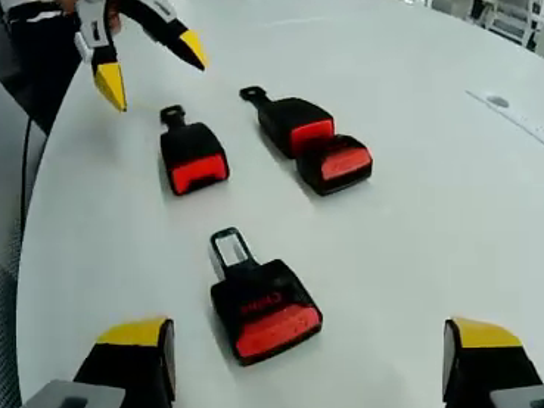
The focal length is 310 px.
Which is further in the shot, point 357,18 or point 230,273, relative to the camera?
point 357,18

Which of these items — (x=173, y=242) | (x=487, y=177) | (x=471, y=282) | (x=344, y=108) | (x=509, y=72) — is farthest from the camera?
(x=509, y=72)

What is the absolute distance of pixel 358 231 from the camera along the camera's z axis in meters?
0.219

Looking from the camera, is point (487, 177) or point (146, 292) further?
point (487, 177)

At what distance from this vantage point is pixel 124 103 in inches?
10.54

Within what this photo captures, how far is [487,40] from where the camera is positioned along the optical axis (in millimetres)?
707

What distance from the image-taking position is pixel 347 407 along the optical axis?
133 millimetres

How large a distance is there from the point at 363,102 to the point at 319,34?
0.320 m

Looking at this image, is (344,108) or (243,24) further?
(243,24)

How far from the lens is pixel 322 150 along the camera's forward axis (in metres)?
0.241

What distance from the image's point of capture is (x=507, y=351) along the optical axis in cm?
6.0

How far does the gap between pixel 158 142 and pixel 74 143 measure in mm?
127

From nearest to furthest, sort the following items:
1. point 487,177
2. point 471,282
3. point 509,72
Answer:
1. point 471,282
2. point 487,177
3. point 509,72

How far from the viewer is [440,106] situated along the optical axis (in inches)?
14.28

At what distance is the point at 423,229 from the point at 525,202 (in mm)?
130

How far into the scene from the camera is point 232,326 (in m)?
0.147

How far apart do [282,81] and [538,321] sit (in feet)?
1.329

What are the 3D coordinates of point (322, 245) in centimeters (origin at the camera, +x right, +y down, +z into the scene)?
(3.4, 2.9, 21.2)

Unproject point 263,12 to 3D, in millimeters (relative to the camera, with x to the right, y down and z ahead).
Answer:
(-34, -534, 758)

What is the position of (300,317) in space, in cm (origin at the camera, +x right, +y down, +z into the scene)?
(1.3, 5.8, 15.1)

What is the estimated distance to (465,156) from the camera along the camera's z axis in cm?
28.2

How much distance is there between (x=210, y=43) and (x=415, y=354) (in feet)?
2.062

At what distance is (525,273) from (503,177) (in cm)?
12.3
